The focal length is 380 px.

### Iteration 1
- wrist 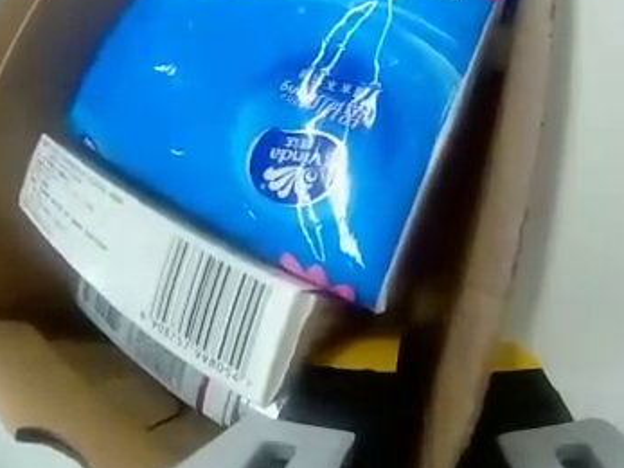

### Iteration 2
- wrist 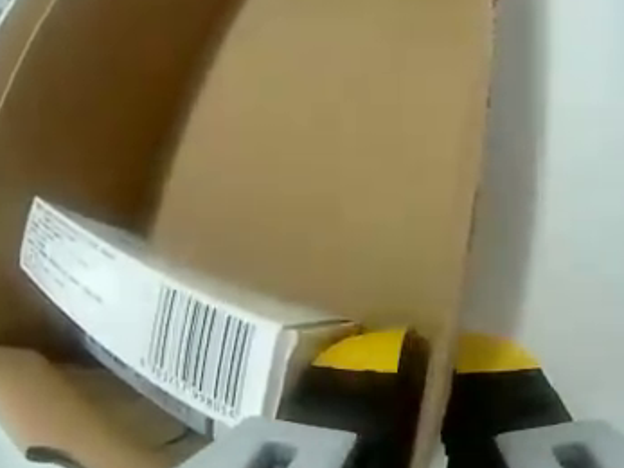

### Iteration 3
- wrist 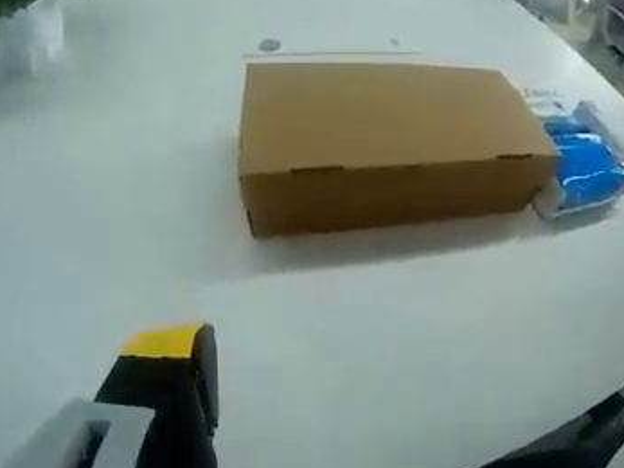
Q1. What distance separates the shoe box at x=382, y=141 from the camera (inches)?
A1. 12.3 inches

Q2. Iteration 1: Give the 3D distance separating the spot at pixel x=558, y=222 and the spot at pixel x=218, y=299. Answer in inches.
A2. 4.2 inches

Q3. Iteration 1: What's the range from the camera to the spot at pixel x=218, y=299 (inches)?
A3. 3.1 inches

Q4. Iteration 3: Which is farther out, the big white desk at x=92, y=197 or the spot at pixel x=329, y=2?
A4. the spot at pixel x=329, y=2

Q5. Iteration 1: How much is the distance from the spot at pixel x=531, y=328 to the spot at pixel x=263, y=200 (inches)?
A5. 3.7 inches

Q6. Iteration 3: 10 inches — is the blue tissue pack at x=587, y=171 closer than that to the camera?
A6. no

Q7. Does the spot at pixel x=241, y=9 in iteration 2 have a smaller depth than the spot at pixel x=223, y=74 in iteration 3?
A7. yes

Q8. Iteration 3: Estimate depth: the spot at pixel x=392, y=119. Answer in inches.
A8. 13.0 inches

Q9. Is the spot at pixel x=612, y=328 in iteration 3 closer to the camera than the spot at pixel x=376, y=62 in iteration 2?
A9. no

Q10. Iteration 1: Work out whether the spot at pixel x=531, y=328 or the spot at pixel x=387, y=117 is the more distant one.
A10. the spot at pixel x=531, y=328

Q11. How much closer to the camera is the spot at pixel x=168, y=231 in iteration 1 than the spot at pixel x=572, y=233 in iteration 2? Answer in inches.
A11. 1.1 inches

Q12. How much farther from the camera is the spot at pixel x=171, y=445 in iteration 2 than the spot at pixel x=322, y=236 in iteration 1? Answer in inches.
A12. 1.5 inches

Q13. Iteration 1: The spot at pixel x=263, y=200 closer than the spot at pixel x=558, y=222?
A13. yes

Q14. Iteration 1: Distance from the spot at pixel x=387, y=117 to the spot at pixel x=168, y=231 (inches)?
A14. 2.2 inches

